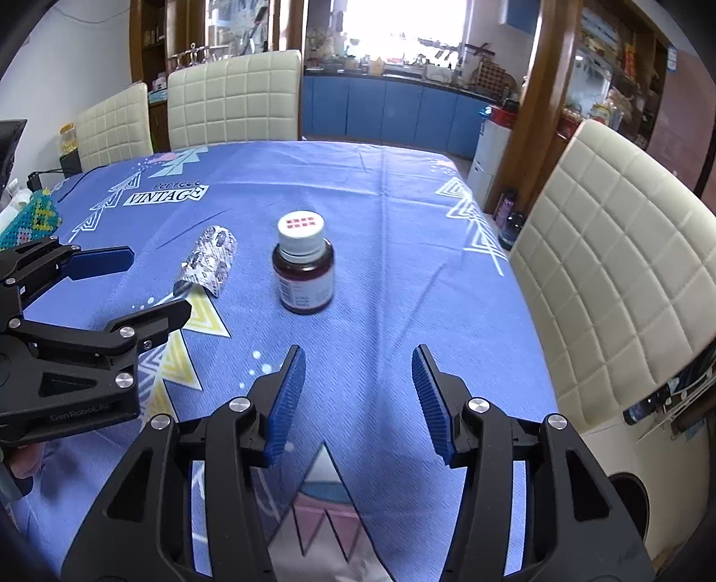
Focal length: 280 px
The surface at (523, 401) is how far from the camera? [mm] Looks like 170 millimetres.
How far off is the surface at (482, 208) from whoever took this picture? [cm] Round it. Maybe 190 centimetres.
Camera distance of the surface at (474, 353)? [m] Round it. 0.20 metres, roughly.
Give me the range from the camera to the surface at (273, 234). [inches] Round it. Roughly 11 inches from the viewpoint.
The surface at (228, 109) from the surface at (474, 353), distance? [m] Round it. approx 0.77 metres
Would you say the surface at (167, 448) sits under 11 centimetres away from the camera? Yes.
